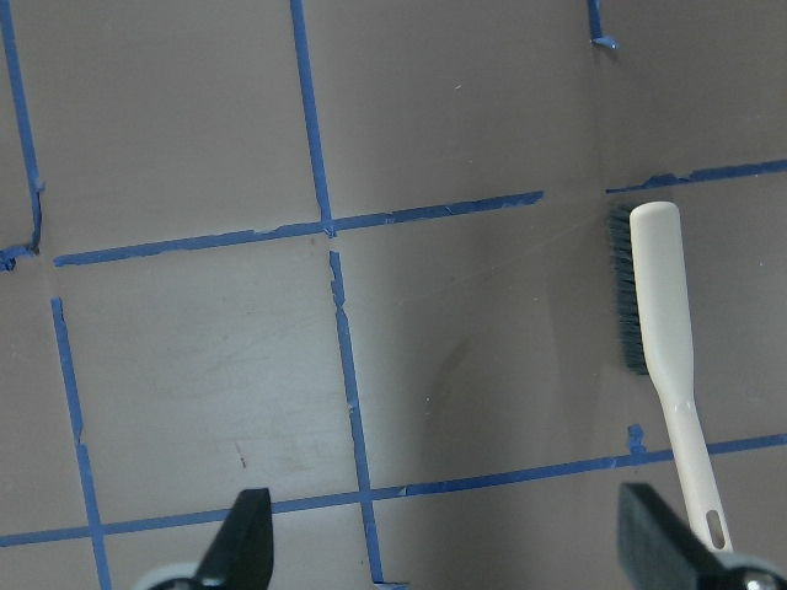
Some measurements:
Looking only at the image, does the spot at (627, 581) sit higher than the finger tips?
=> No.
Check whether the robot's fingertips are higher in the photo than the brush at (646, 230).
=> No.
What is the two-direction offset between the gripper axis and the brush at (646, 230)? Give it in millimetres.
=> Right: 176 millimetres, up: 77 millimetres.
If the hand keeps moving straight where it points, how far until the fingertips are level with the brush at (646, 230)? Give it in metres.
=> 0.287 metres.
